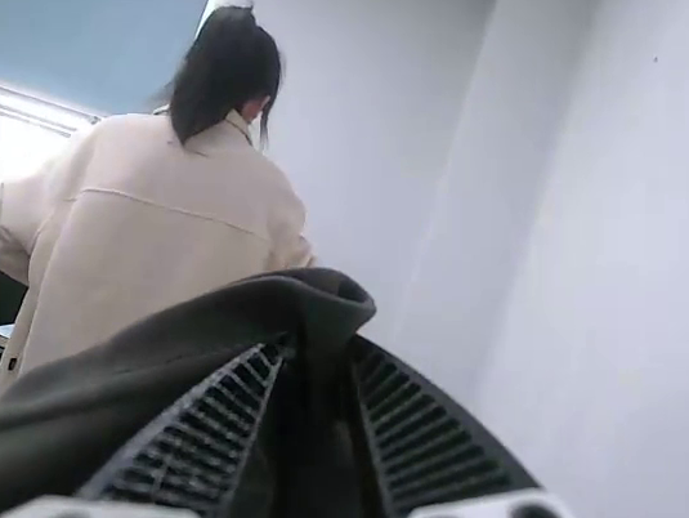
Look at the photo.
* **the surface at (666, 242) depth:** 3 feet
